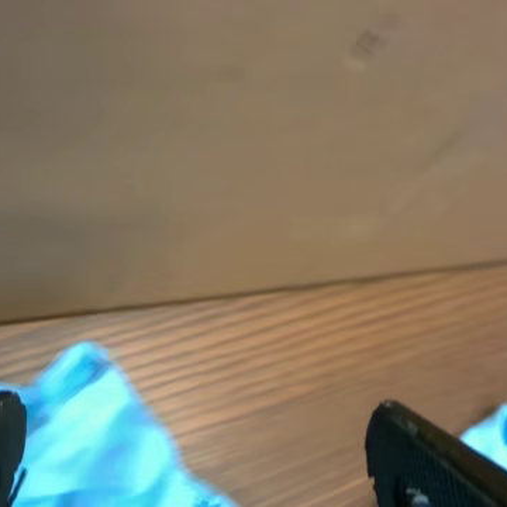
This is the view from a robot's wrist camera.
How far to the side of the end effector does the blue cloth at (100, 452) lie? 5.0 centimeters to the left
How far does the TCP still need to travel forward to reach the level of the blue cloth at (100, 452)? 9.4 centimeters
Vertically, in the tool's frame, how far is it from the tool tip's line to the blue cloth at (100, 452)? 12.1 centimeters down
